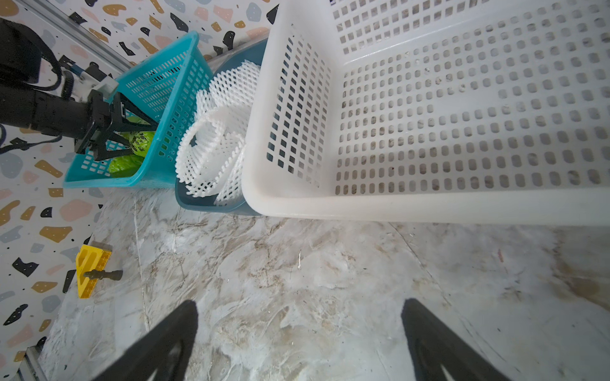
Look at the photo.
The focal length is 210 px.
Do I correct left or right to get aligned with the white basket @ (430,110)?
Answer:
Right.
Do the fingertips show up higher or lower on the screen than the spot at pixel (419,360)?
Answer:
Higher.
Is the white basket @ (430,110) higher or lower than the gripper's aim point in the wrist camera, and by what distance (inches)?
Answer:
2.3 in up.
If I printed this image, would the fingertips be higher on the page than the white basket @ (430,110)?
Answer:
No.
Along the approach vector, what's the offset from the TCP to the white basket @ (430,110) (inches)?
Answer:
6.7 in.
